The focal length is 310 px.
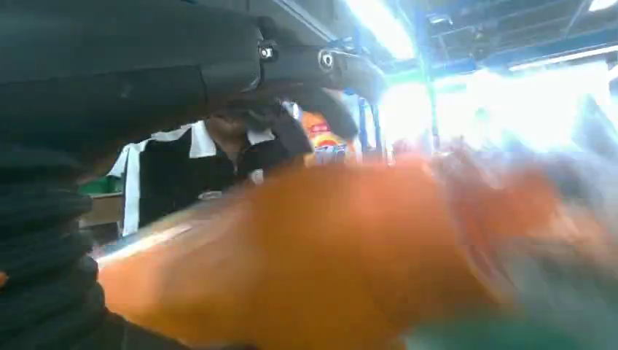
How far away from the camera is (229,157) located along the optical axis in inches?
33.96

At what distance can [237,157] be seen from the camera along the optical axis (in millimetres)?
867
